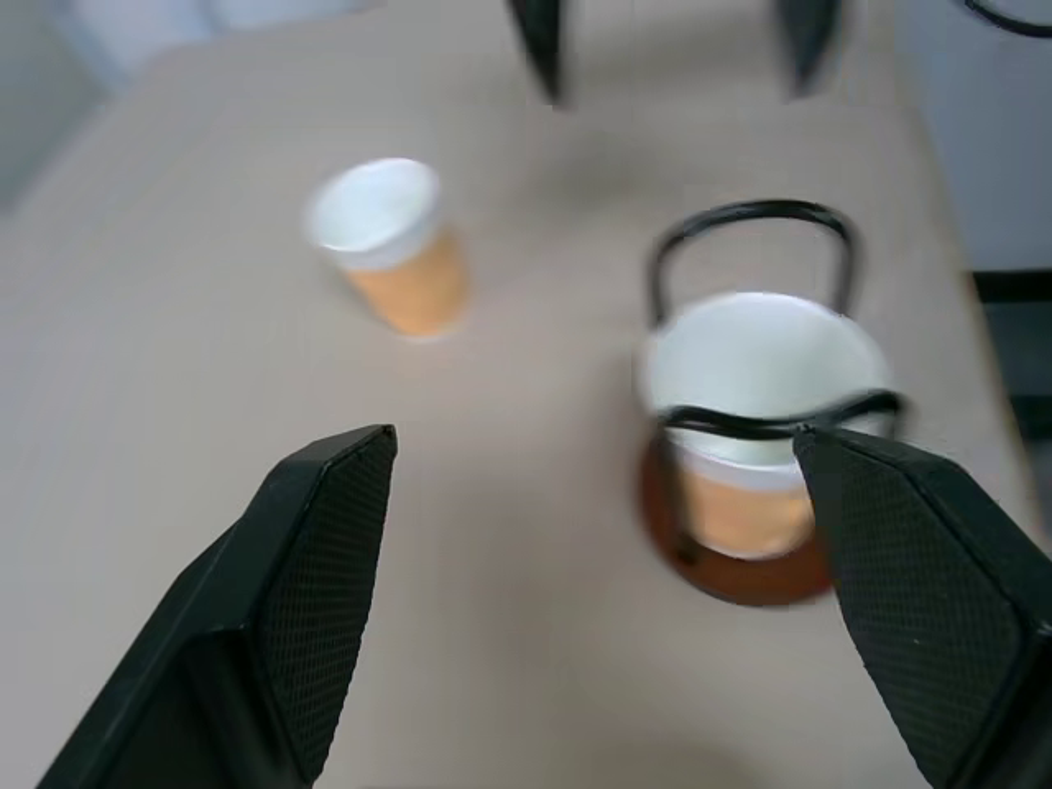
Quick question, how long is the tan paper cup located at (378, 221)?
10.0 cm

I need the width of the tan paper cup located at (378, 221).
6.1 cm

